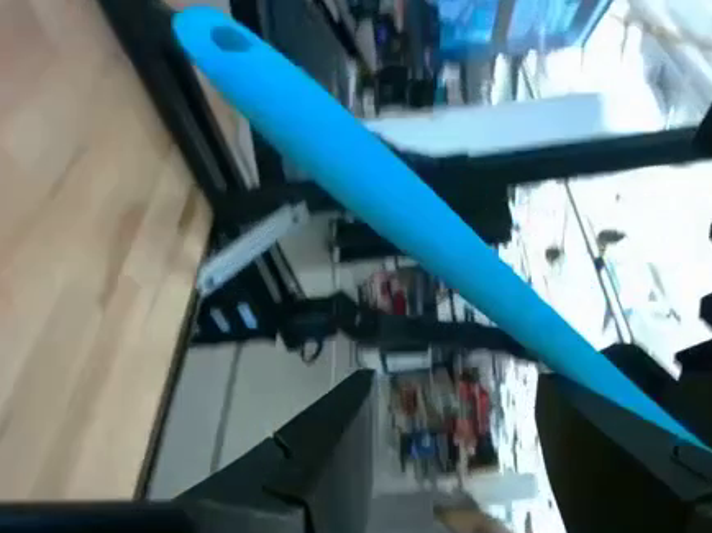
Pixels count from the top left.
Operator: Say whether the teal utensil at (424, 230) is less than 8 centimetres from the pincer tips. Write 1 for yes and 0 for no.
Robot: 1
